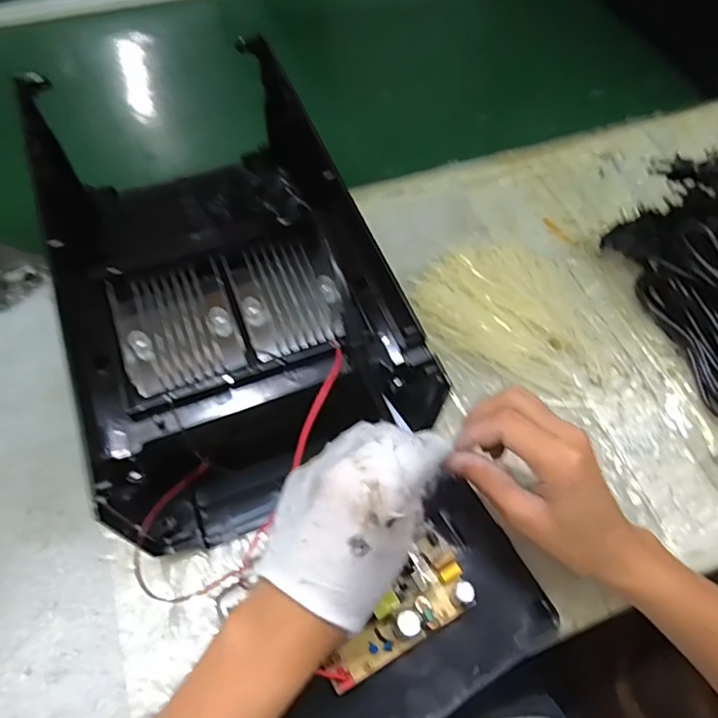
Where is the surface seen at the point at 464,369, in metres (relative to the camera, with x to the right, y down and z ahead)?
(0.087, 0.009, 0.462)

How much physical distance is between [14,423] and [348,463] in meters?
0.299

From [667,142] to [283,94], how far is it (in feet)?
1.427

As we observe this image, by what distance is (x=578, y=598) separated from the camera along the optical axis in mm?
384

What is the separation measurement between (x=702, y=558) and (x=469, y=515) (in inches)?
6.77

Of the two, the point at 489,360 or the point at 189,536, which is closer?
the point at 189,536

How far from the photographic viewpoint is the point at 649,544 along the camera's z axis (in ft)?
1.136

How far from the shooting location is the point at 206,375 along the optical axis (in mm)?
341

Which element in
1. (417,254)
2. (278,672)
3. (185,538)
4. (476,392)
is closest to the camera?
(278,672)

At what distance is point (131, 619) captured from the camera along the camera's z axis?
1.201ft

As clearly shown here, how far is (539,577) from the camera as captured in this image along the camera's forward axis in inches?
15.43

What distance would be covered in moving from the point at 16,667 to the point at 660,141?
2.402 feet

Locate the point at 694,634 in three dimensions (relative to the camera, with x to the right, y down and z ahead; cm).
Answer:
(20.5, 16.8, 34.4)

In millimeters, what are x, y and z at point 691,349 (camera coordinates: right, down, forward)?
(281, -8, 471)

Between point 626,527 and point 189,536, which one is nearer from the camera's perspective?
point 626,527

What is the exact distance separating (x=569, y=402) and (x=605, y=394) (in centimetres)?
3.2

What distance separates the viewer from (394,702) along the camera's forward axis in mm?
339

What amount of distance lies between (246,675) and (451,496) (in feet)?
0.583

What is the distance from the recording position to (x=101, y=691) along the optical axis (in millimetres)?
344

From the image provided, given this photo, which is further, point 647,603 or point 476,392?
point 476,392

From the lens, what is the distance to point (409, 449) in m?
0.294

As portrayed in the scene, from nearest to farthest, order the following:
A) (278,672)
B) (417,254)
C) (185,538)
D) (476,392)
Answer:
(278,672) → (185,538) → (476,392) → (417,254)

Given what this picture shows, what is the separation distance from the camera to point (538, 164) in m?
0.582
